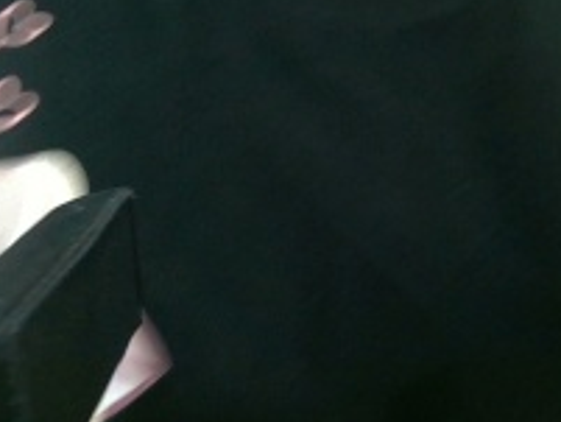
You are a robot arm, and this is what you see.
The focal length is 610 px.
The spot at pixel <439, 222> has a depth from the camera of 0.136 metres.
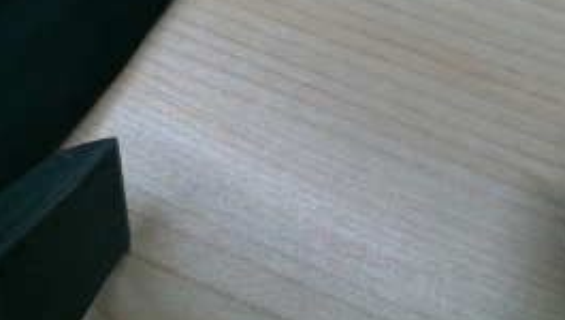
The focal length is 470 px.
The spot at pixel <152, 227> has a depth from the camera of 0.101 metres.
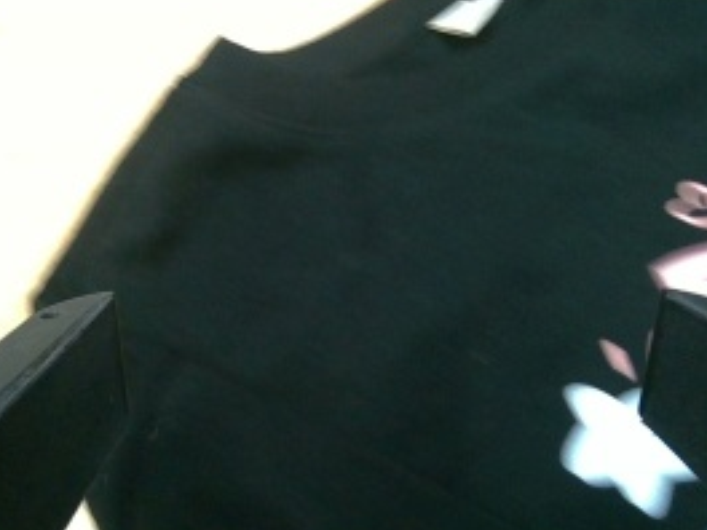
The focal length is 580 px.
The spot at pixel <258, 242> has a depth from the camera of 0.154 metres.
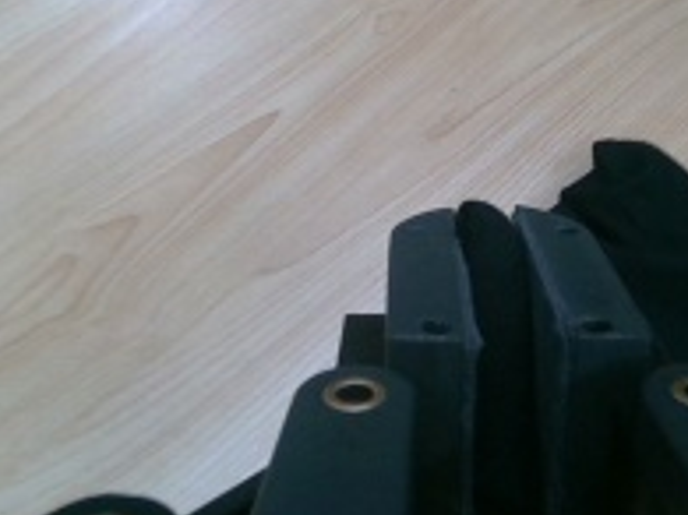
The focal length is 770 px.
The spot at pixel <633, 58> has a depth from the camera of 0.342 metres.
